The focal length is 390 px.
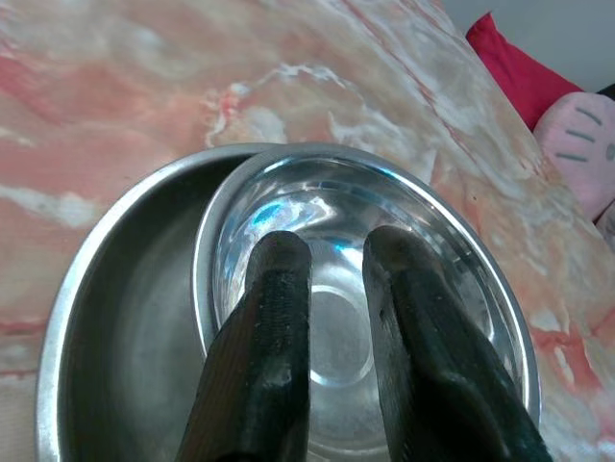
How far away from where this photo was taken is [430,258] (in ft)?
0.288

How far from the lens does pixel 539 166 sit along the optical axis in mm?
443

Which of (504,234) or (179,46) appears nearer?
(179,46)

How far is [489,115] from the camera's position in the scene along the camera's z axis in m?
0.450

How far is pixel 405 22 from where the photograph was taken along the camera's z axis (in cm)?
48.2

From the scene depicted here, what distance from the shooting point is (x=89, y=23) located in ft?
0.719

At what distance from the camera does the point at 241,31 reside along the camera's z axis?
0.289m

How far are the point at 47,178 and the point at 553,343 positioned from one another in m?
0.310

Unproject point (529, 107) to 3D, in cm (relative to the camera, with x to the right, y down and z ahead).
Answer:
(50.6, -29.5, 90.0)

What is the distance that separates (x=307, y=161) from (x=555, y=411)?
0.210 meters

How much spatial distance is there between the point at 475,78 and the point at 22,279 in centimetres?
52.3

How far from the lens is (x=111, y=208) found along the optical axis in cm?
13.9

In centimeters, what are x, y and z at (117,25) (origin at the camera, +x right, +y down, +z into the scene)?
(-11.5, -12.4, 23.0)

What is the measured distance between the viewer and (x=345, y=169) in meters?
0.177

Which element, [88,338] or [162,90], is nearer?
[88,338]

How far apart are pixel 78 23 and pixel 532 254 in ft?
1.164

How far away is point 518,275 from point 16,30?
0.344 m

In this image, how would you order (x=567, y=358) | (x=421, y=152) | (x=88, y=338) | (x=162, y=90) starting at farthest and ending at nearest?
(x=421, y=152) → (x=567, y=358) → (x=162, y=90) → (x=88, y=338)

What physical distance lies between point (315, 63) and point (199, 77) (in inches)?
4.47

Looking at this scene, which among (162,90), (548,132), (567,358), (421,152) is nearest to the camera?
(162,90)

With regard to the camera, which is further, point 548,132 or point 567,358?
point 548,132

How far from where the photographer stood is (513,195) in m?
0.364

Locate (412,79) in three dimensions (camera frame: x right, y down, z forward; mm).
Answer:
(103, -158, 397)
